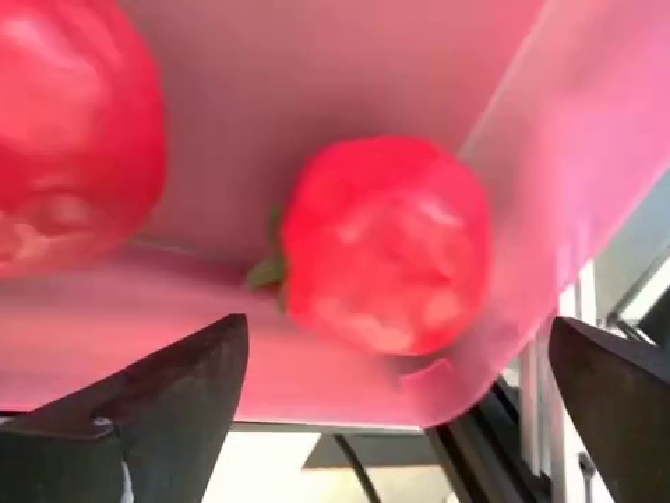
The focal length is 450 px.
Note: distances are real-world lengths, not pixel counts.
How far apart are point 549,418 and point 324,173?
0.387ft

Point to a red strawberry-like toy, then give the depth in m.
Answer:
(384,245), 0.126 m

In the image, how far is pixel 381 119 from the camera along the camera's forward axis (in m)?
0.16

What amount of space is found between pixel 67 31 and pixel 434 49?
113 mm

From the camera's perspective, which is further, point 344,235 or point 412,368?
point 412,368

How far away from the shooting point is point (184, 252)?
0.17 metres

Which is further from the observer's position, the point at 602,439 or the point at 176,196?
the point at 176,196

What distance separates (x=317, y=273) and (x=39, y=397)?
0.08m

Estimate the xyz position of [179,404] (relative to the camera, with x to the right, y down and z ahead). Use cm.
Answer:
(-2.6, 2.5, 7.4)

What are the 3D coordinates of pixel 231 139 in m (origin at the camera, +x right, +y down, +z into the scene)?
(-0.035, -0.038, 0.152)

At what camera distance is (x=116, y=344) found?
0.13m

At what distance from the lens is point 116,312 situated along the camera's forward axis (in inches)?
5.31

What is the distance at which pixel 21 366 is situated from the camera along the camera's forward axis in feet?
0.38

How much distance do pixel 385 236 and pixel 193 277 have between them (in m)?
0.08

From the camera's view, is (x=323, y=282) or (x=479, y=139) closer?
(x=323, y=282)

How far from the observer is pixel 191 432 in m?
0.08

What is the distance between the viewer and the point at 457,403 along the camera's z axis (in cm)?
16.8

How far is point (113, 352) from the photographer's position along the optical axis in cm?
12.8
